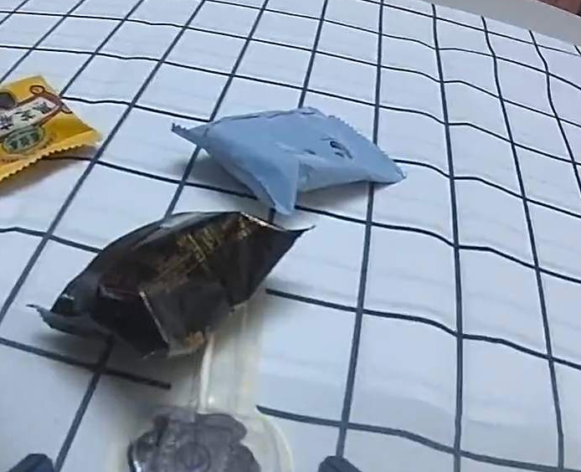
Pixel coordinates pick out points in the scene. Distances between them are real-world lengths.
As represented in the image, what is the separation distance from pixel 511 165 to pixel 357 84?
91 mm

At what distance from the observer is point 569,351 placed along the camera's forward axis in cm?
22.0

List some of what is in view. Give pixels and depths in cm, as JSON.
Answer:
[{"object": "black packet", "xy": [182, 279], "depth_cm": 16.7}]

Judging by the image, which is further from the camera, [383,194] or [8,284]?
[383,194]

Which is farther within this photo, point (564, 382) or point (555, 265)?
point (555, 265)

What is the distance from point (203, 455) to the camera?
160 mm

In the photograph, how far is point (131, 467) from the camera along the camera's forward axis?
15.8 cm

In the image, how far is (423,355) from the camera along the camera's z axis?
8.12 inches

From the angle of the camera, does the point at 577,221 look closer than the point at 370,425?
No

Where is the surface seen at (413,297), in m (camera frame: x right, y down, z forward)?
(0.045, 0.021, 0.224)

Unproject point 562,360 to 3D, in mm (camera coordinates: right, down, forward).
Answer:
(103, 43, 216)

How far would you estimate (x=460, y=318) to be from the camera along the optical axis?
0.725 feet

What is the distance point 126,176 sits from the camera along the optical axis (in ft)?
0.811

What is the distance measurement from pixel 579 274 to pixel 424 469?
129mm

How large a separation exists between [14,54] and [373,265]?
0.748ft

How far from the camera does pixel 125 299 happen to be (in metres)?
0.161

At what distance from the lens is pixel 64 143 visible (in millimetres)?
239

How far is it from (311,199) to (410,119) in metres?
0.093
